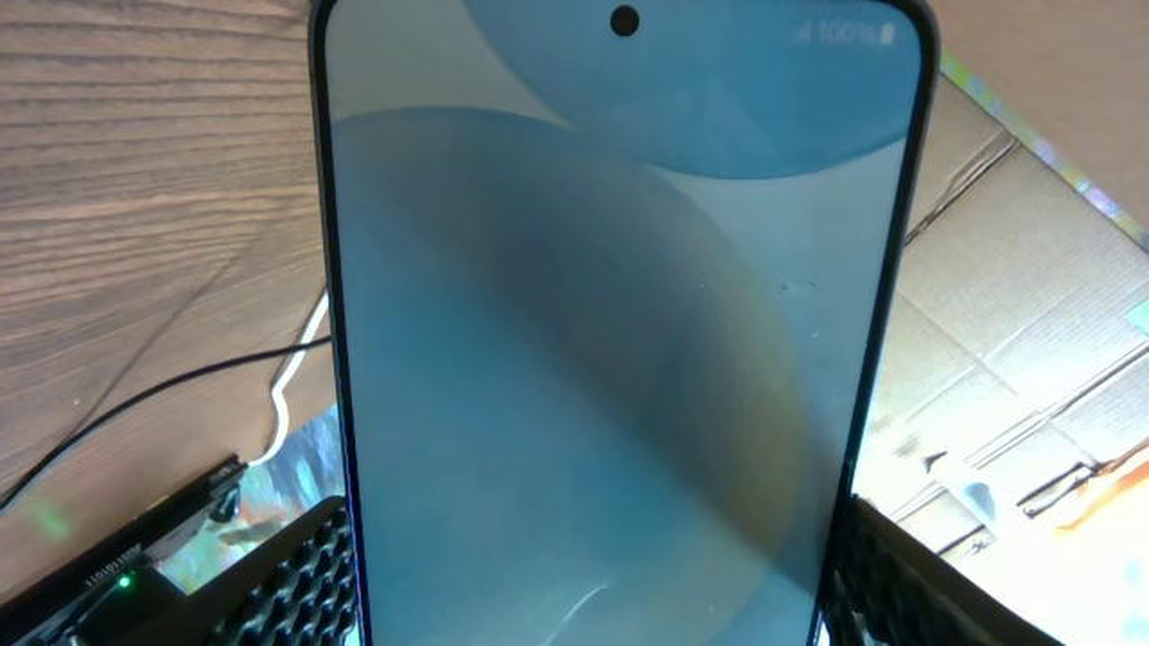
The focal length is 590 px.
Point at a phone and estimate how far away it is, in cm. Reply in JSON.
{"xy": [616, 171], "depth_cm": 7.4}
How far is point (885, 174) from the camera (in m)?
0.072
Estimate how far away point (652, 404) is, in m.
0.083
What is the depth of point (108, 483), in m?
0.411
